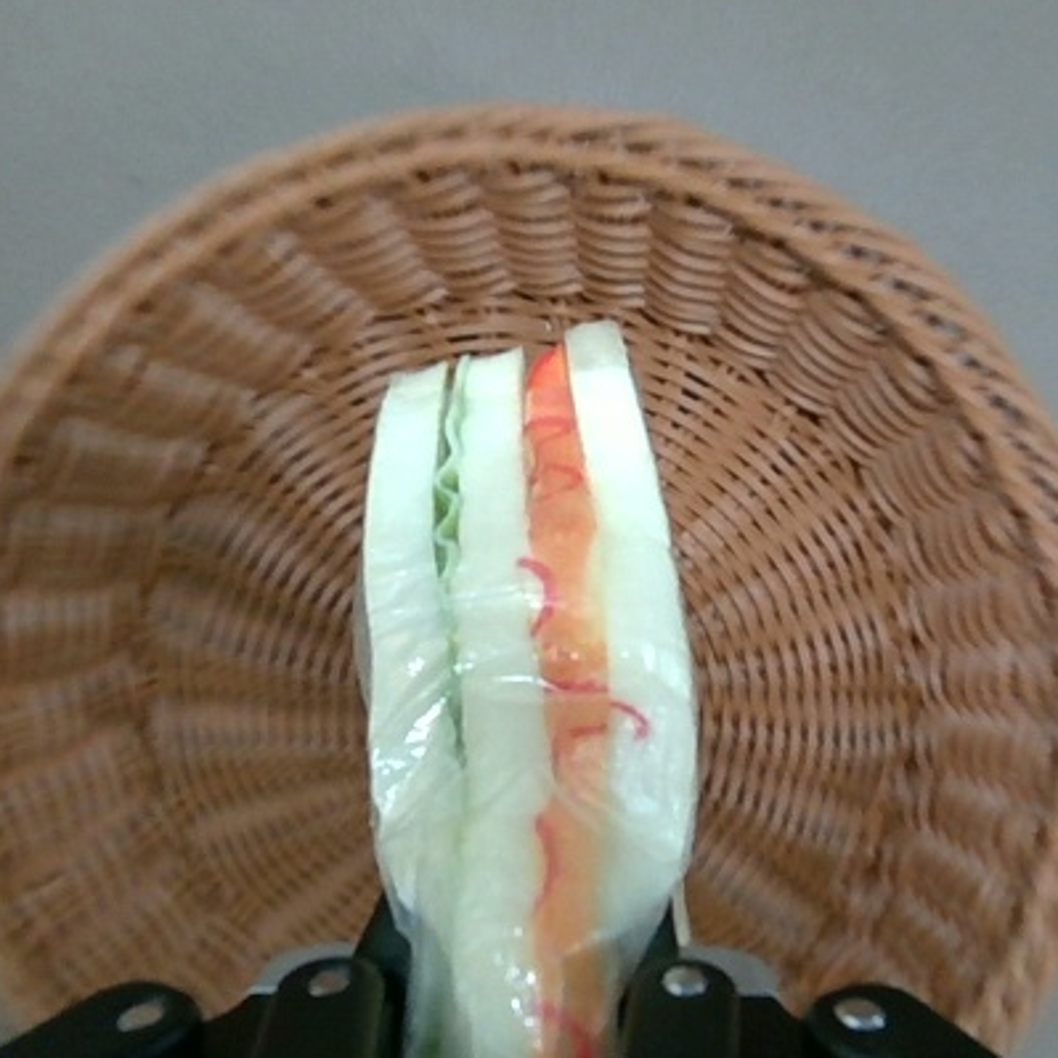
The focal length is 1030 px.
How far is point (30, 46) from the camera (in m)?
0.277
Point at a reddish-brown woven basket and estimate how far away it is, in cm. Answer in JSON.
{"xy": [102, 693], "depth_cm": 28.0}
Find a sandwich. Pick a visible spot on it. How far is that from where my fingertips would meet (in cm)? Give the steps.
Where the fingertips would meet: pixel (538, 899), depth ~ 16.3 cm
Sandwich: pixel (531, 719), depth ~ 13.9 cm
Forward = object depth - fingertip depth = 13.9 - 16.3 = -2.4 cm
Right of the fingertips ~ 0.1 cm
Down from the fingertips ~ -3.2 cm
Straight-line distance = sqrt(forward**2 + right**2 + down**2) = sqrt((-2.4)**2 + 0.1**2 + (-3.2)**2) = 4.0 cm
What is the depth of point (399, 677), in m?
0.143
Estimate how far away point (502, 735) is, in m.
0.138
